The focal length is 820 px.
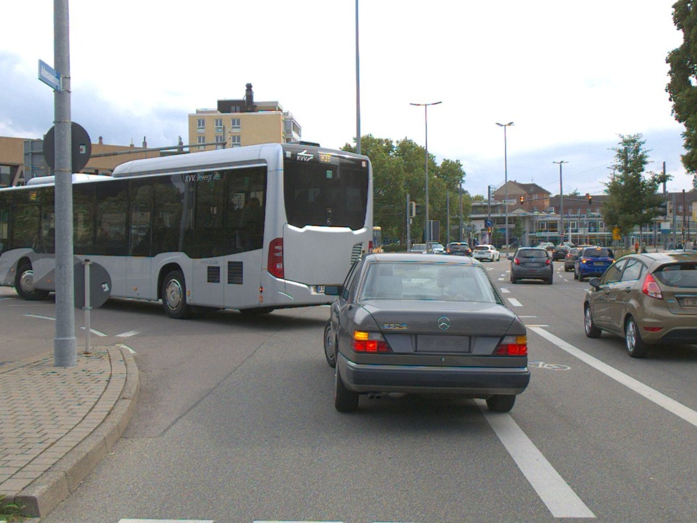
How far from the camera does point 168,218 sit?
17397 millimetres

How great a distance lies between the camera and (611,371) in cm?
1015

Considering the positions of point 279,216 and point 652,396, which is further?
point 279,216

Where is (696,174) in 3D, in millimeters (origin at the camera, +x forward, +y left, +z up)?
(38453, -16615, 3939)

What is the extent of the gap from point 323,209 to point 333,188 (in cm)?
49

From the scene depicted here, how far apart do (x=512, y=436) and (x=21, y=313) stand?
44.7ft

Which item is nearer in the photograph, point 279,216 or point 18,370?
point 18,370

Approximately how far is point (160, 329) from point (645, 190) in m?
31.3

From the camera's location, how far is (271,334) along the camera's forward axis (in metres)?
14.1

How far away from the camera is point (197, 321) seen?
16.0m

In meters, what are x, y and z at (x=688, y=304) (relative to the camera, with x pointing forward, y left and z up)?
(12.65, -5.32, -0.64)

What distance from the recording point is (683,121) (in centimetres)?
4142

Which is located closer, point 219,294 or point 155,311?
point 219,294

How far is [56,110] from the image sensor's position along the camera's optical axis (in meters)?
9.36

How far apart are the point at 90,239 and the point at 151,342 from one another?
7.78m

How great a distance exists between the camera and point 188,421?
715 centimetres

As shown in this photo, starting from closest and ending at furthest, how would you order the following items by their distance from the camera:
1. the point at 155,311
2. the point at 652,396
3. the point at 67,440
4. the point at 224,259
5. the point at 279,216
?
the point at 67,440 → the point at 652,396 → the point at 279,216 → the point at 224,259 → the point at 155,311

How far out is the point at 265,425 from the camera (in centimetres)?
704

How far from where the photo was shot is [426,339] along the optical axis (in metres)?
6.60

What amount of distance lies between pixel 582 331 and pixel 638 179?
28.0m

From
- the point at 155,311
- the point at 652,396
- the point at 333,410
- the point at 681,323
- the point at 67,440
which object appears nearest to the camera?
the point at 67,440

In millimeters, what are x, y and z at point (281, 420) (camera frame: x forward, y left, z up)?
(7207, 589, -1328)

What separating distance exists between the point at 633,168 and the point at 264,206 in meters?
30.6
